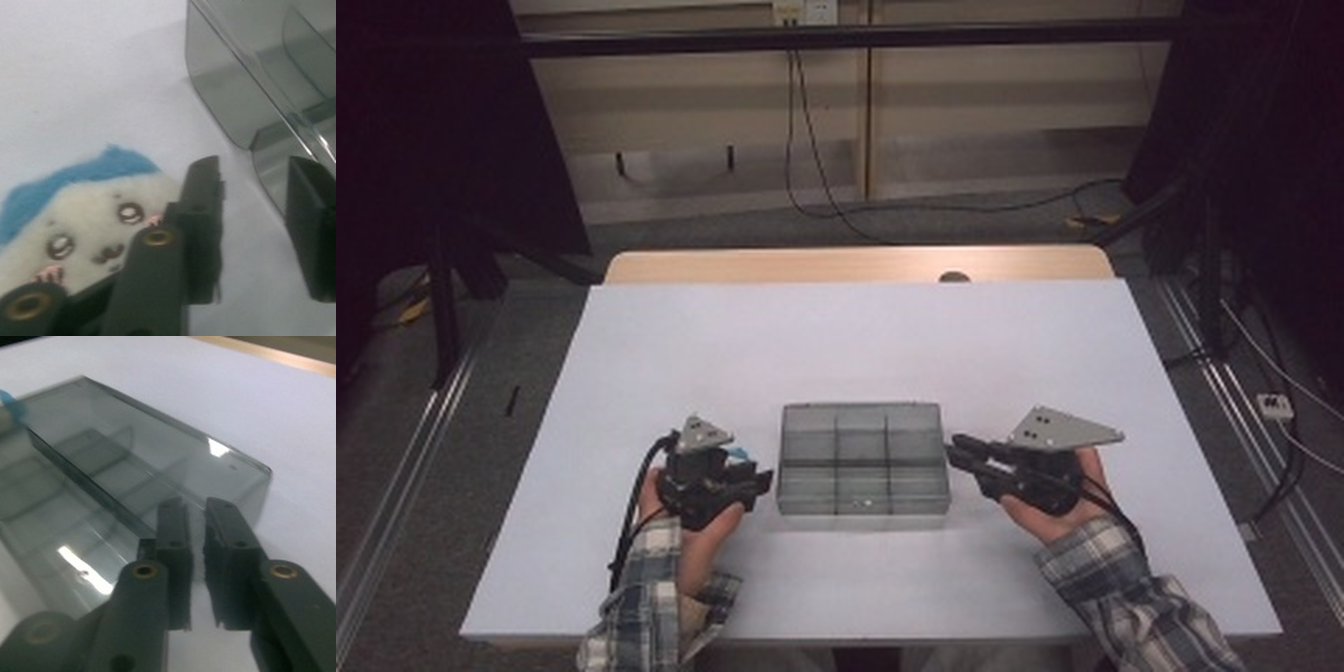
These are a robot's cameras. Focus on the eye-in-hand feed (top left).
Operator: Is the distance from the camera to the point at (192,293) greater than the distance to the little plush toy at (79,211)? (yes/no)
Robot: No
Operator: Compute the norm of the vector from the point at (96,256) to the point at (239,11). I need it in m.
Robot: 0.13 m
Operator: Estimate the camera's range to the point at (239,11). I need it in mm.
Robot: 155 mm
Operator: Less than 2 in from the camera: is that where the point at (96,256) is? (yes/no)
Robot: No
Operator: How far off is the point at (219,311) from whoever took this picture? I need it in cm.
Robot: 12 cm
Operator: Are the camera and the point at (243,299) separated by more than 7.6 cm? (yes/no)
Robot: Yes
